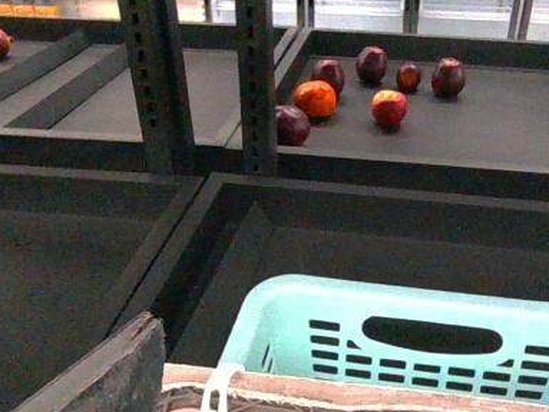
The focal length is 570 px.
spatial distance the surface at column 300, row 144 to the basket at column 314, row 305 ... 67 cm
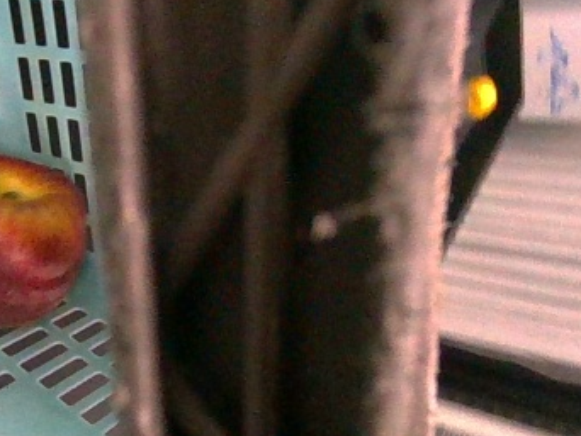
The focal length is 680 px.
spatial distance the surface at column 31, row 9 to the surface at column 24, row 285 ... 13 cm
